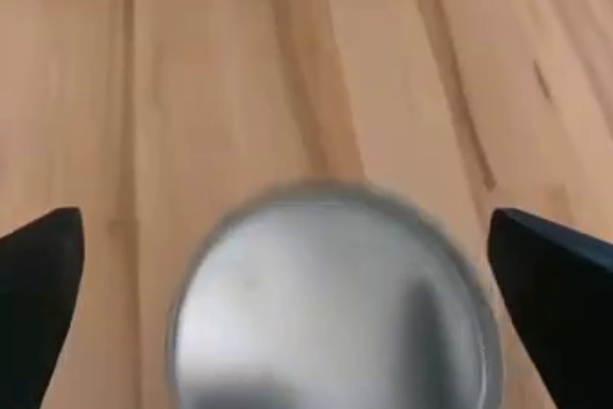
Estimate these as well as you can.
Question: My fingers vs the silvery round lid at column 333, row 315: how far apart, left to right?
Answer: right: 0.8 cm

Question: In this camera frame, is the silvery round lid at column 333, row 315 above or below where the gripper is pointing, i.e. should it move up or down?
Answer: down

